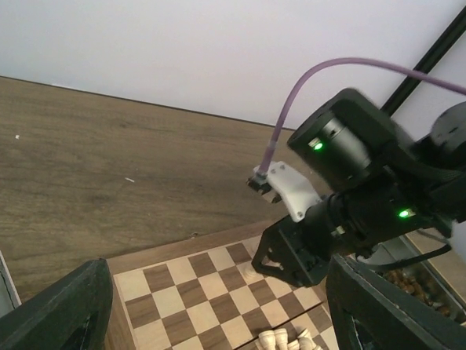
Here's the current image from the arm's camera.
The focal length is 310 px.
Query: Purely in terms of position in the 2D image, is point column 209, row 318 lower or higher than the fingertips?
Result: Lower
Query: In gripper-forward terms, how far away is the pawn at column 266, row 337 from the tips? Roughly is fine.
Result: 15 centimetres
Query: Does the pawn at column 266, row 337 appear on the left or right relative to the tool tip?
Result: Right
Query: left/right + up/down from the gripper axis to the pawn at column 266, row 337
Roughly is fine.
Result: Right by 5 centimetres, down by 25 centimetres
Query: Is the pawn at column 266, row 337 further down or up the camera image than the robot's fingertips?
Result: Down
